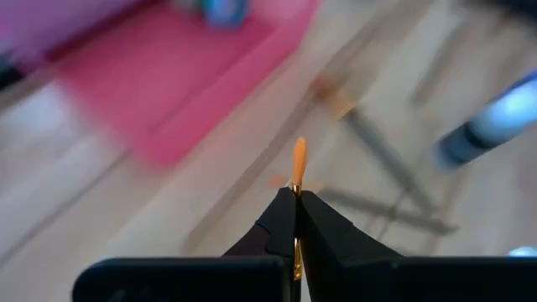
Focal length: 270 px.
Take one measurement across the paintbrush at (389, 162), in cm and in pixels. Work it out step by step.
Physical size ≈ 18.3 cm
Endpoints: (317, 78), (432, 212)
Size in pixels = √((432 - 317)² + (212 - 78)²) = 177 px
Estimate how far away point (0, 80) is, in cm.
25.5
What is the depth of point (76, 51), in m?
0.287
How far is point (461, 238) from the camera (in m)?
0.247
